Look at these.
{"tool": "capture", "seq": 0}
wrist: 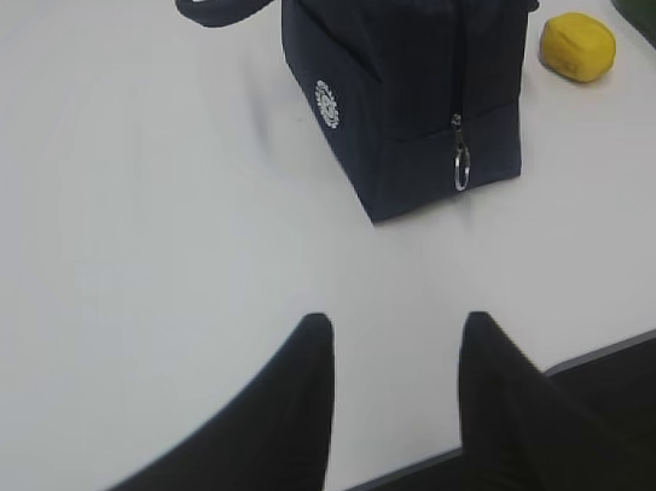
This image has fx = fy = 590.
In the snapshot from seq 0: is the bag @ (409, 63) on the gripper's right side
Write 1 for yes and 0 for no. 1
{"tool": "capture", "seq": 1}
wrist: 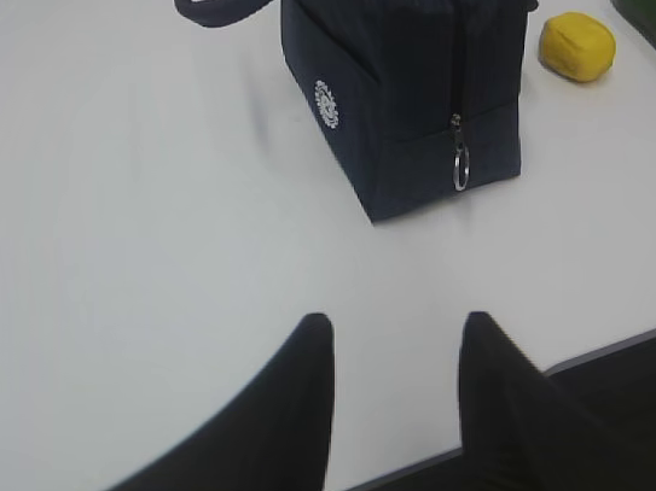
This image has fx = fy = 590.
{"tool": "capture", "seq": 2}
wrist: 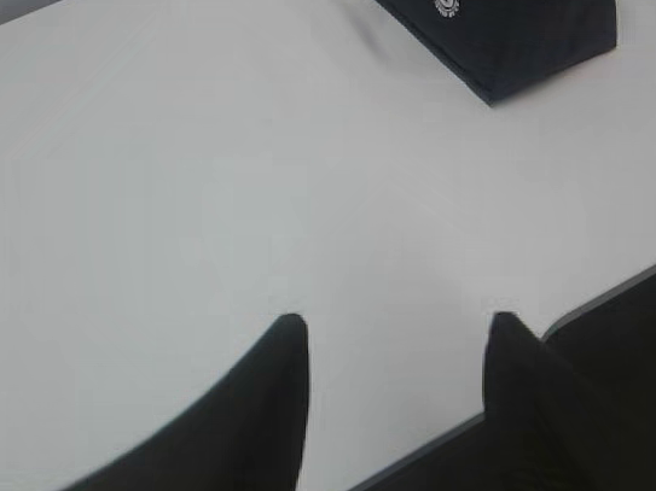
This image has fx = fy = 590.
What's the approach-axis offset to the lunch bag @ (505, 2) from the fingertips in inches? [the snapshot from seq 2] around 12.7 in
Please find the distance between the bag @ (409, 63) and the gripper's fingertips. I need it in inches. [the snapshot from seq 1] around 10.2 in
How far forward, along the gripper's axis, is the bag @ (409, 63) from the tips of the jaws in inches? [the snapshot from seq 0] around 10.2 in
